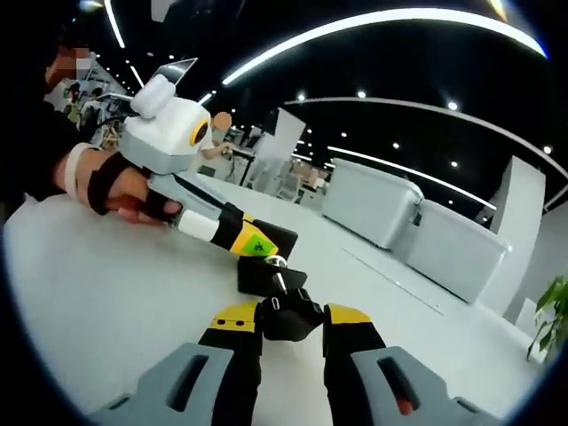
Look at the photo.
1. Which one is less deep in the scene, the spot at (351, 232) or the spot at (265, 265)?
The spot at (265, 265)
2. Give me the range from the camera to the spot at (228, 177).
1993 mm
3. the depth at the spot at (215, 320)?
75 mm
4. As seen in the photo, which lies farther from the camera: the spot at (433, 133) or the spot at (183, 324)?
The spot at (433, 133)
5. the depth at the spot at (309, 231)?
458 mm
